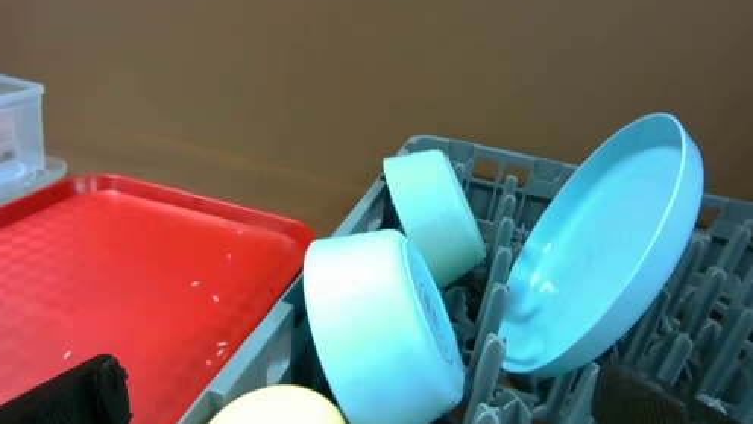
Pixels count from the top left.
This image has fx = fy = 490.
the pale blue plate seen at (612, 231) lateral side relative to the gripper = right
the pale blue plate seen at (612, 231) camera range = 336 millimetres
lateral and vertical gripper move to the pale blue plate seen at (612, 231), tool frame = 172 millimetres right / 89 millimetres down
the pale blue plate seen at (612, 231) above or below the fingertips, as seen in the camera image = above
